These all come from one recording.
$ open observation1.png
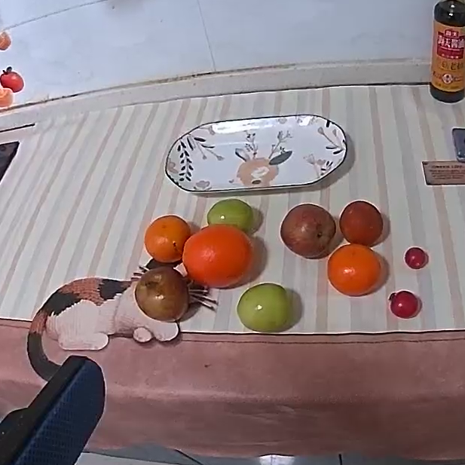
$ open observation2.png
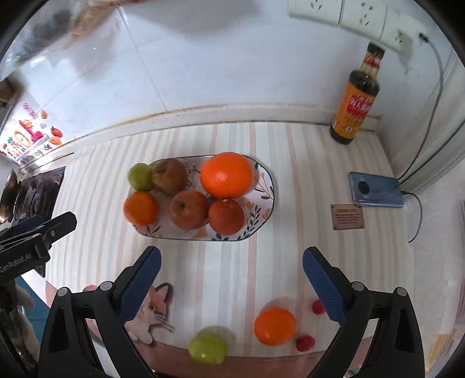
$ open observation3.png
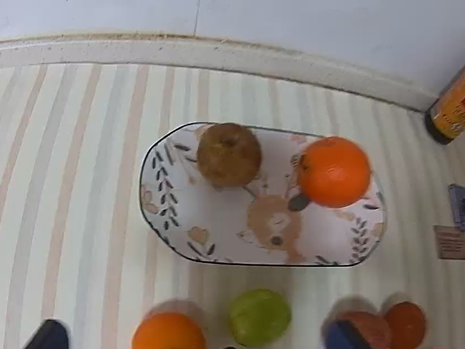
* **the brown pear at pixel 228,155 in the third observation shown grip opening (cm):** 6.4
